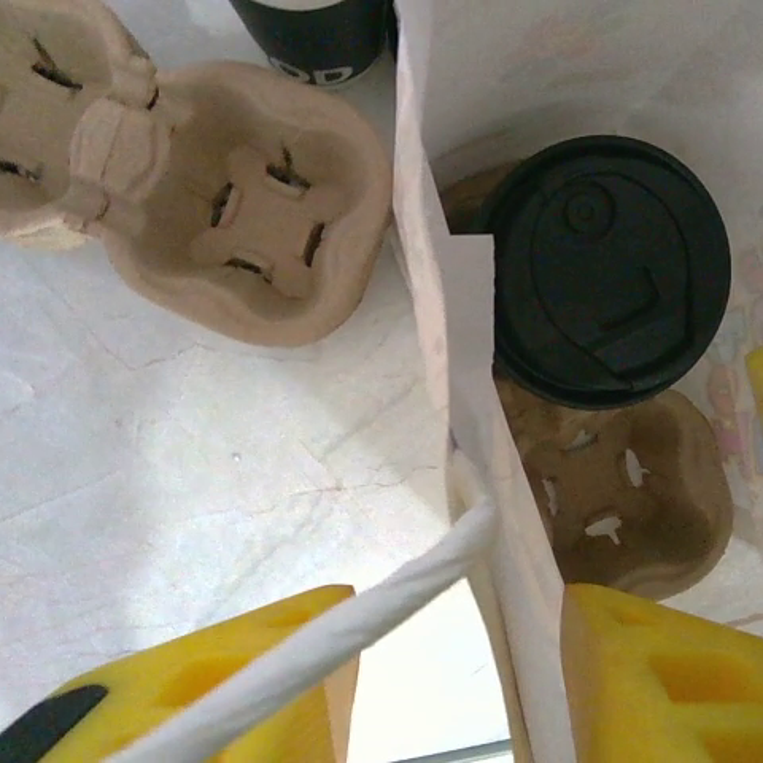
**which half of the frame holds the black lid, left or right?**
Right.

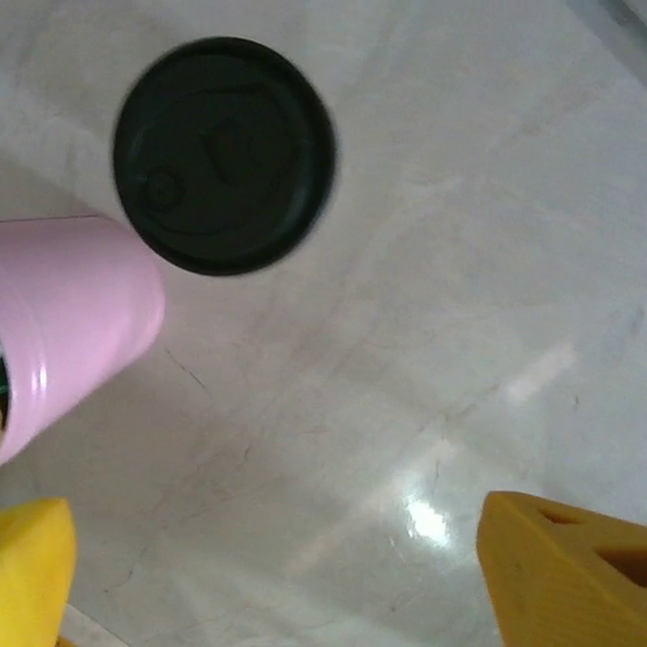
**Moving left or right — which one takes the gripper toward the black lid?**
Left.

